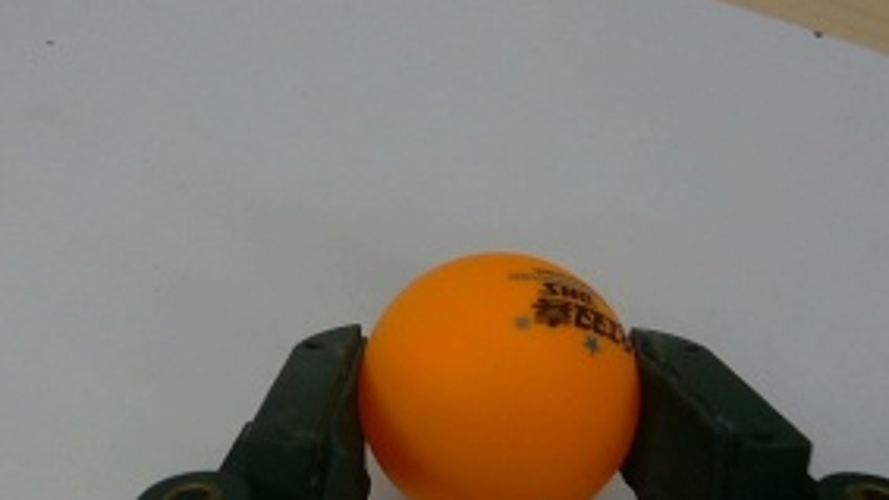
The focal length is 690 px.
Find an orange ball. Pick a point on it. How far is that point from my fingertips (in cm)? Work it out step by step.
Where the fingertips would meet: at (492, 381), depth ≈ 11.2 cm
Orange ball: at (497, 385), depth ≈ 8.0 cm
Forward = object depth - fingertip depth = 8.0 - 11.2 = -3.2 cm
Right of the fingertips ≈ -0.2 cm
Down from the fingertips ≈ -0.1 cm
Total distance = sqrt(forward^2 + right^2 + down^2) = sqrt((-3.2)^2 + (-0.2)^2 + (-0.1)^2) = 3.2 cm
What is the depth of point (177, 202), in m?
0.160
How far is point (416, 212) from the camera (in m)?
0.161
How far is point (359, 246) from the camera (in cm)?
15.6
